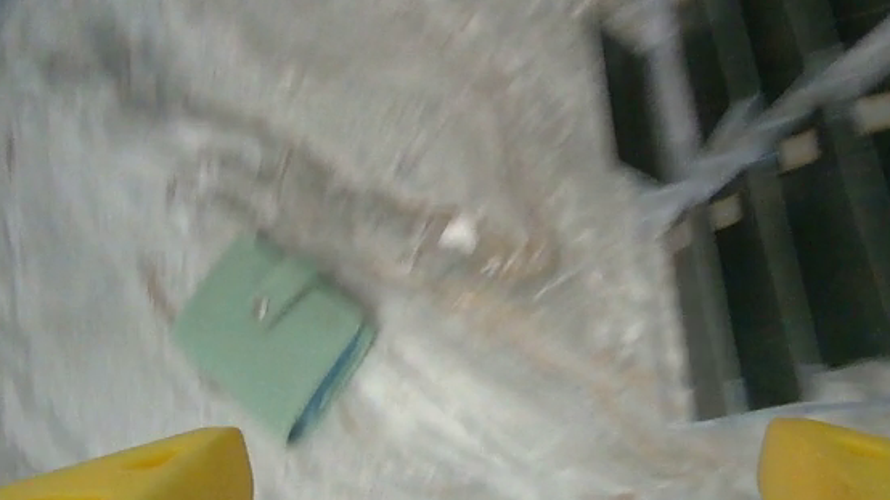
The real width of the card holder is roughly 8.2 cm.
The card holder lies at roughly 34.6 cm from the camera.
